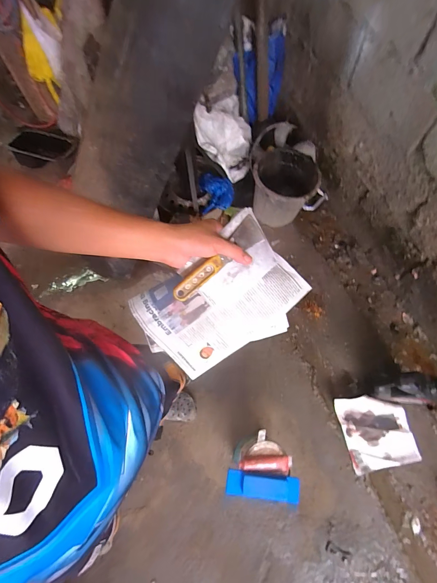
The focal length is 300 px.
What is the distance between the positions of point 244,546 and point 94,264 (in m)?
1.306

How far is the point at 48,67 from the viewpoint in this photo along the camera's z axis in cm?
144.7

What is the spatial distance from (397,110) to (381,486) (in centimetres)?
135.2

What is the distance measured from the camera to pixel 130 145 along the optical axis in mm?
978

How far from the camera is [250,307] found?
1.605 feet

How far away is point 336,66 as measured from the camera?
1.162 m

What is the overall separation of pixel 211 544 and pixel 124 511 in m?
0.332

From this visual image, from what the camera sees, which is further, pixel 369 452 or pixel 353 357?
pixel 353 357

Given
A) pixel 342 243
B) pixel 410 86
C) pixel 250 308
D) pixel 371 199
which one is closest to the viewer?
pixel 250 308

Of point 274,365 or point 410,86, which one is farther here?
point 274,365

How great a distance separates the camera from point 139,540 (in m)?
1.051

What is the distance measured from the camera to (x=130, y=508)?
1.080 m

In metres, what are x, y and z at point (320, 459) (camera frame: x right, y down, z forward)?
(0.395, 0.652, 1.153)

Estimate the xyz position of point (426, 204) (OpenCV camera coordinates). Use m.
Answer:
(0.761, -0.319, 1.087)

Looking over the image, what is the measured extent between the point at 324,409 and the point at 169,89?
1.259 metres

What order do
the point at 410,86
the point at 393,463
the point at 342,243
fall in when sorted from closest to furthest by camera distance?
1. the point at 410,86
2. the point at 393,463
3. the point at 342,243

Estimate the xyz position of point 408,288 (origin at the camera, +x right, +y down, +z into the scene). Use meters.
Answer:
(0.851, -0.012, 1.333)

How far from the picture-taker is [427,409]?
1.221 m

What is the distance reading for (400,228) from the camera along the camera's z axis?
4.047 ft

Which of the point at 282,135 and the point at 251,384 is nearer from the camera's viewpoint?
the point at 251,384

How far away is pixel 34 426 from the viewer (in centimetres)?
24.2

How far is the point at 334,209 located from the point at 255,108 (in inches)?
27.29

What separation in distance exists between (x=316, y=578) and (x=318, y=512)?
0.191 metres
